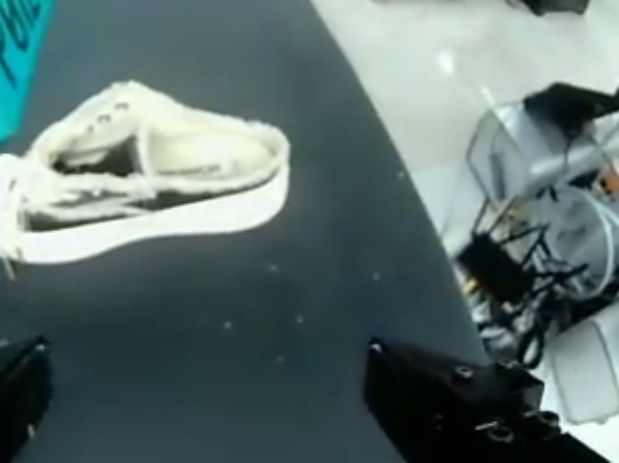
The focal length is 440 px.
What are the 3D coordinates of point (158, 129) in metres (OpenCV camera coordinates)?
(-0.113, -0.077, 0.312)

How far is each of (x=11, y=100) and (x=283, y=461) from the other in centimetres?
43.9

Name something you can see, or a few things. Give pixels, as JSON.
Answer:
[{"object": "shoe", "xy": [144, 169]}]

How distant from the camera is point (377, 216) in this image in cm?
35.7

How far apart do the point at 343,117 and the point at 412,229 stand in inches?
5.10

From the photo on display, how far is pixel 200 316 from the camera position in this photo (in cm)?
31.1

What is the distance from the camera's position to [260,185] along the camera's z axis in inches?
12.57

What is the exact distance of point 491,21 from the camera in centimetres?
170.7

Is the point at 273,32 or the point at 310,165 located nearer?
the point at 310,165

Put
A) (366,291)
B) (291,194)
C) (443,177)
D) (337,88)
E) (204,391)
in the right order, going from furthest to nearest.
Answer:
1. (443,177)
2. (337,88)
3. (291,194)
4. (366,291)
5. (204,391)

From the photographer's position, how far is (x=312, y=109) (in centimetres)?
41.3

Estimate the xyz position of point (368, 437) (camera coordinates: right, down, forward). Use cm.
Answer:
(4.6, 13.9, 27.6)

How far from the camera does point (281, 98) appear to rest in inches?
16.44

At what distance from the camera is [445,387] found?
81mm

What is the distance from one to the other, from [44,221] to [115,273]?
70 mm

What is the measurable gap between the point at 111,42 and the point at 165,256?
0.312m

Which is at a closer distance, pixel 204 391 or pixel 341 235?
pixel 204 391

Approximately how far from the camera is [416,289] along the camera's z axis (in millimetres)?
328
